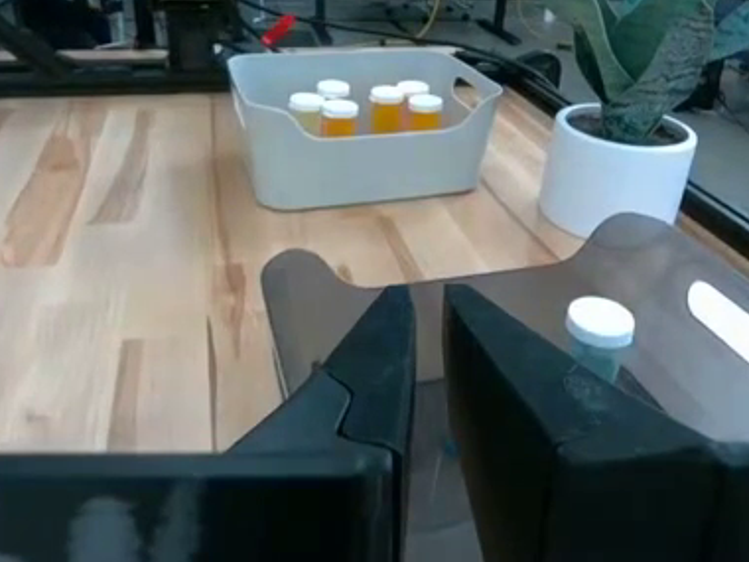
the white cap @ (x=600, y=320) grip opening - 2.7 cm
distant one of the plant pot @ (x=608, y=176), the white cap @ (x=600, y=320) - the plant pot
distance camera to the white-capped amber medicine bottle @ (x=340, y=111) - 48.0 cm
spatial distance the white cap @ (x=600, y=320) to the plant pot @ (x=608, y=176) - 19.3 cm
